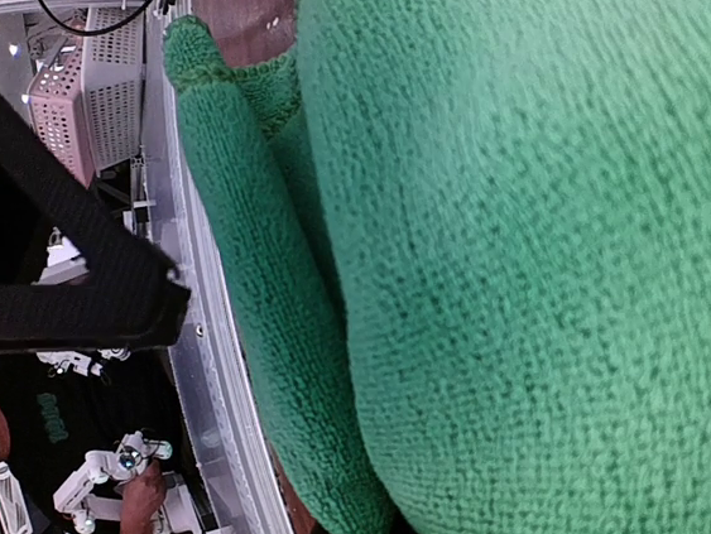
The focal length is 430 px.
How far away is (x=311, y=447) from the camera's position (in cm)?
6.7

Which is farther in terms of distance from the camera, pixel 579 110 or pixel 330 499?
pixel 330 499

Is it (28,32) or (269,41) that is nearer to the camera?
(269,41)

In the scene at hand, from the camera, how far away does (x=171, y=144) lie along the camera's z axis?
0.348 meters

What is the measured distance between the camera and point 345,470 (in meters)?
0.067

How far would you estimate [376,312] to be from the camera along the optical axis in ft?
0.187

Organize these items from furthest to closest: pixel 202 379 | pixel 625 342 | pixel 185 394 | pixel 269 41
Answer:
1. pixel 185 394
2. pixel 202 379
3. pixel 269 41
4. pixel 625 342

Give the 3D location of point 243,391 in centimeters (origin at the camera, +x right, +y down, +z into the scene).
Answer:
(-6.4, 7.1, 23.1)

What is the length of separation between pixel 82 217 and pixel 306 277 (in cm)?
4.6

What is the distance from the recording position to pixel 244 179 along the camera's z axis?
0.245 ft

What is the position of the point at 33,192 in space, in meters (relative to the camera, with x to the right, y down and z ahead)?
(-0.063, -0.015, 0.067)

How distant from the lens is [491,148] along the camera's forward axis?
44 mm

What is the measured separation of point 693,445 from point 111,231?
9.6cm

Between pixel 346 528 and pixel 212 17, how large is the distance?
243 millimetres

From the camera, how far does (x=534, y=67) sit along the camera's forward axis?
0.040 m

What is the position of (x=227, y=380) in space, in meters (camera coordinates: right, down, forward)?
(-0.083, 0.073, 0.262)

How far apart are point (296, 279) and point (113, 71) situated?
0.701 metres

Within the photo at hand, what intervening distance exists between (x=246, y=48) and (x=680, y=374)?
173mm

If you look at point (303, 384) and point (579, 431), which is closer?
point (579, 431)

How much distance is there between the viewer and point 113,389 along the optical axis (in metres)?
0.831

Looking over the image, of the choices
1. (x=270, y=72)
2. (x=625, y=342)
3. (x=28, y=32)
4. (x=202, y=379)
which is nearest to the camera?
(x=625, y=342)

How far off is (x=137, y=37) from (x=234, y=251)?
74.7 cm

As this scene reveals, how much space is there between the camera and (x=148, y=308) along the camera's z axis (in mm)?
76
